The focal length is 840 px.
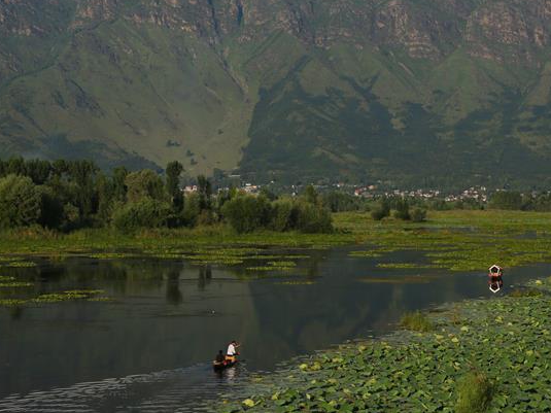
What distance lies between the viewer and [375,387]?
32003 millimetres

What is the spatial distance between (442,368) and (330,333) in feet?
50.5

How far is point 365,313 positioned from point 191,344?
15699 mm

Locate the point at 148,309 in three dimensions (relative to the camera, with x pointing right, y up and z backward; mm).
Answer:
(-8996, -7346, -60363)

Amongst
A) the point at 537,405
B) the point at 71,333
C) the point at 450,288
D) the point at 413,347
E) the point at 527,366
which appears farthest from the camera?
the point at 450,288

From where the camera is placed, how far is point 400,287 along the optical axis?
238ft

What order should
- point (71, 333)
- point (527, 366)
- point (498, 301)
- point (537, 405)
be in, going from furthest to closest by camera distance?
point (498, 301) > point (71, 333) > point (527, 366) > point (537, 405)

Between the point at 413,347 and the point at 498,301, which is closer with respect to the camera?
the point at 413,347

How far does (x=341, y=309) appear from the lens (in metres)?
59.8

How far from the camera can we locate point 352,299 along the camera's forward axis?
6534cm

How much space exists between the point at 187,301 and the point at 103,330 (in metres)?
14.9

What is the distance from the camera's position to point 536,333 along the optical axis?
43262 millimetres

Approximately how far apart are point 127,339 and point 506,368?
883 inches

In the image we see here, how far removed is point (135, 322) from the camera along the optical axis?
177 ft

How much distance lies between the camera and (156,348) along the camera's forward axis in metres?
45.0

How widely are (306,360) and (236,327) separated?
1266 centimetres

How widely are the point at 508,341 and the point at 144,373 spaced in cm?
1772

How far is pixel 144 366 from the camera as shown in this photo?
40.5 meters

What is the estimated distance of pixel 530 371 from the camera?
3365 cm

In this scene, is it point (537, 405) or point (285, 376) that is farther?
point (285, 376)

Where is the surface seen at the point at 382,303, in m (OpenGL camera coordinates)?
(8.06, -7.29, -62.66)

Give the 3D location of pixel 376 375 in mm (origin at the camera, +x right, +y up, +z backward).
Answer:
(4208, -7044, -34768)

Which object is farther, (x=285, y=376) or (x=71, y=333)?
(x=71, y=333)
